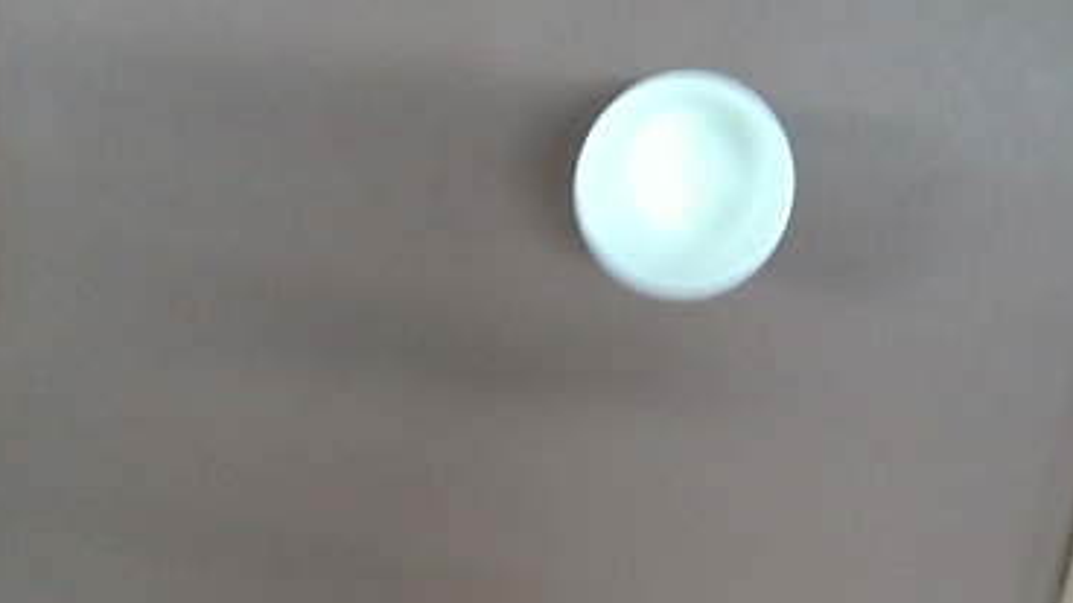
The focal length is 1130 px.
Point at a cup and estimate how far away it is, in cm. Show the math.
Location: (686, 182)
Edges: (683, 71), (683, 301)
Size in the image = 301 - 71 = 230 px
True size ≈ 8.1 cm
Distance = focal length × true size / size in the image = 1130 × 8.1 / 230 = 39.8 cm
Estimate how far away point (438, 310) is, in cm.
50.3
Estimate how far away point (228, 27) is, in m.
0.489
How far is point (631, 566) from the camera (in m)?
0.517
